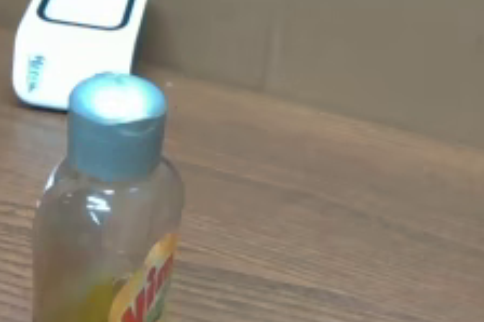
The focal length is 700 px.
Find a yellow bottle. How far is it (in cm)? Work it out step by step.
Position in the image: (109, 208)
Opposite edges: (35, 280), (166, 294)
Size in pixels = sqrt((166 - 35)**2 + (294 - 280)**2) = 132 px
Actual size ~ 4.4 cm
Distance = focal length * actual size / size in pixels = 700 * 4.4 / 132 = 23.3 cm
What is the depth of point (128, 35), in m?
0.550
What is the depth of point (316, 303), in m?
0.400
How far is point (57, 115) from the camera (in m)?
0.550
